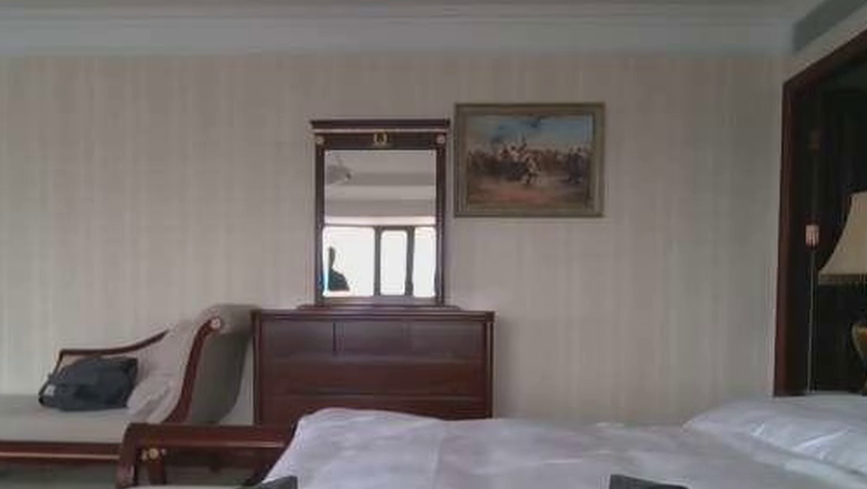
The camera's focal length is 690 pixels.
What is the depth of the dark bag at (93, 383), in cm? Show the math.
Actual size ≈ 40.8 cm
Endpoints: (46, 383), (133, 383)
Size in pixels = 133 - 46 = 87 px
Depth = focal length × actual size / size in pixels = 690 × 40.8 / 87 = 323.6 cm
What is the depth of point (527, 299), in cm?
373.9
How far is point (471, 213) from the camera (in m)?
3.714
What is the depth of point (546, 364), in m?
3.751
